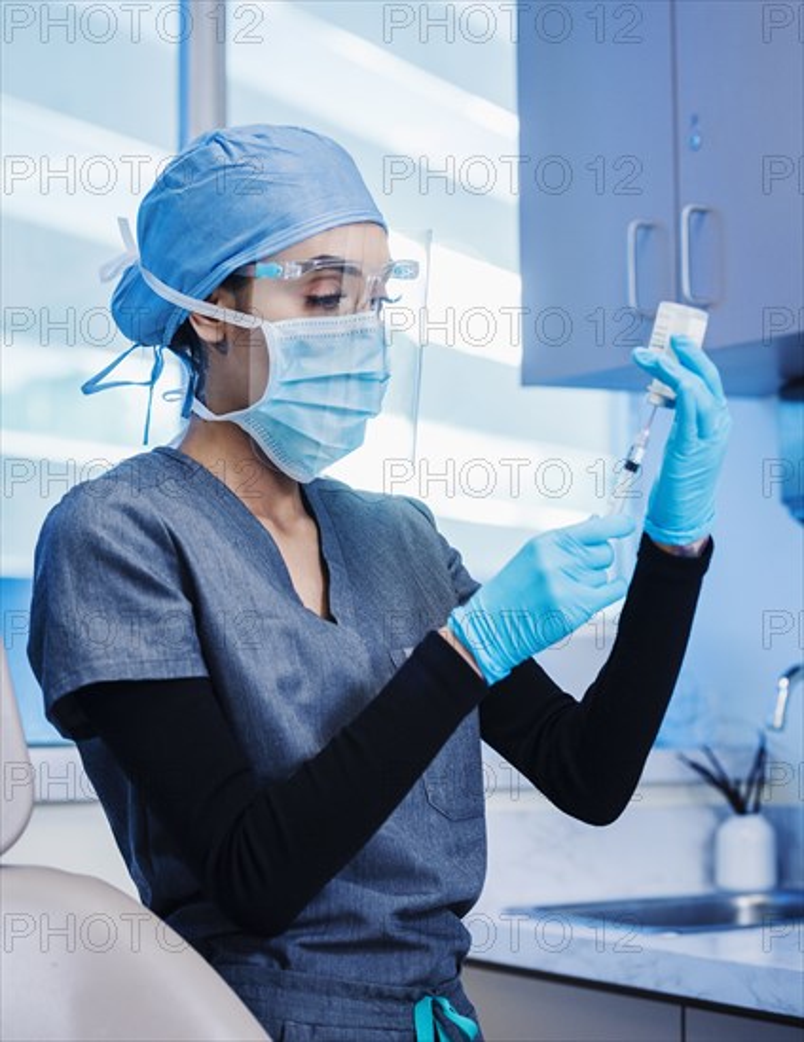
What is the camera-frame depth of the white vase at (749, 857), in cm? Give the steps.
Edge pixels: (746, 814), (746, 892)
Real size across the view ≈ 8.9 cm
Size in pixels = 892 − 814 = 78 px
Focal length ≈ 2420 px
Distance from the camera = focal length × real size ÷ size in pixels = 2420 × 8.9 ÷ 78 = 276.1 cm
